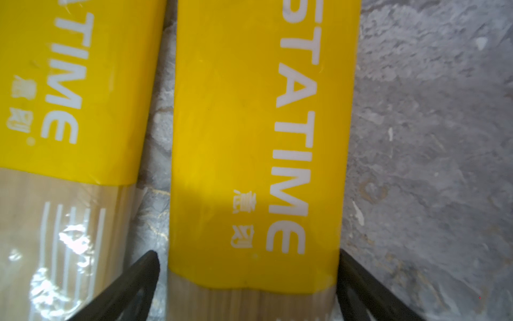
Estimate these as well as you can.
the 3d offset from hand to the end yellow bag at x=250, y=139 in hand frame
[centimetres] Right 0.4 cm / up 6.1 cm / forward 0.5 cm.
